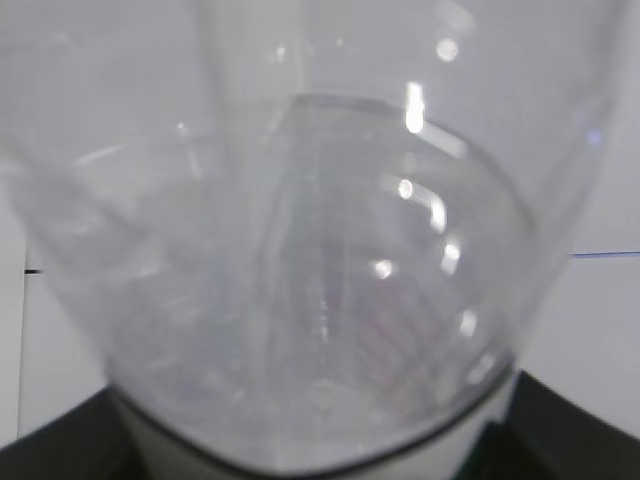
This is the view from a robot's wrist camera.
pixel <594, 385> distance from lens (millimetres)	244
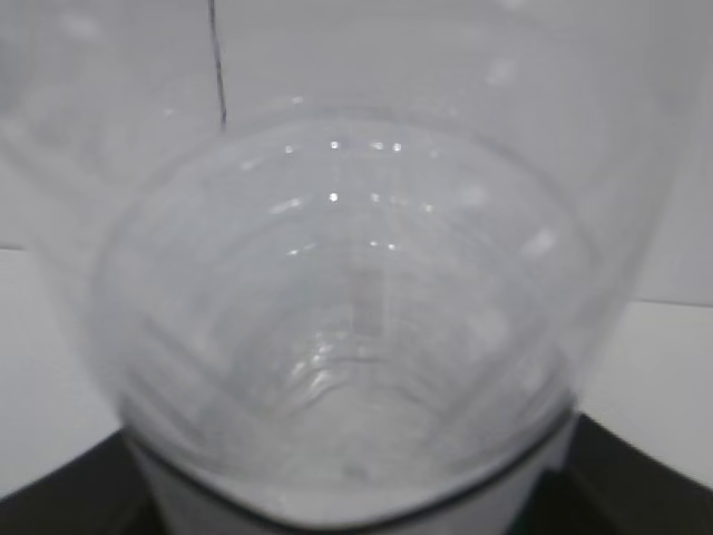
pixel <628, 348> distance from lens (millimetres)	418
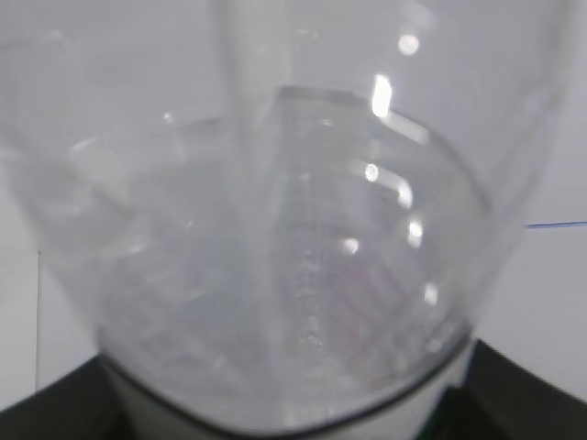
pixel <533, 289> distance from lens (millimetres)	256
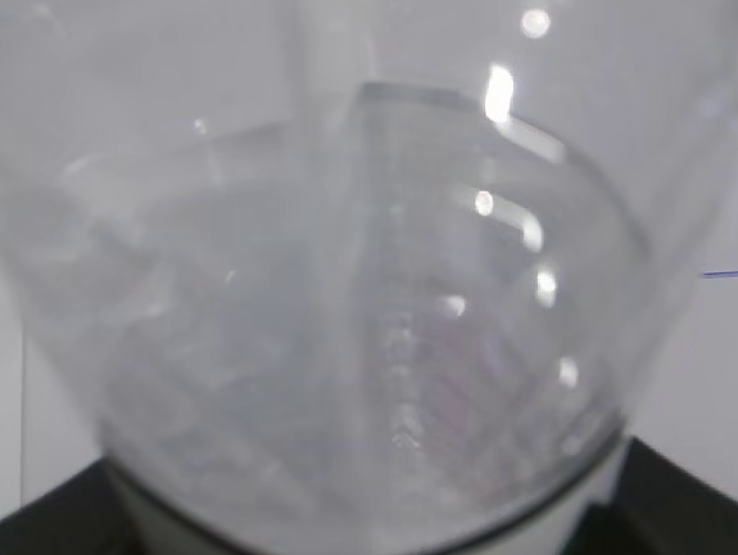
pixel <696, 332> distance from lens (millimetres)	262
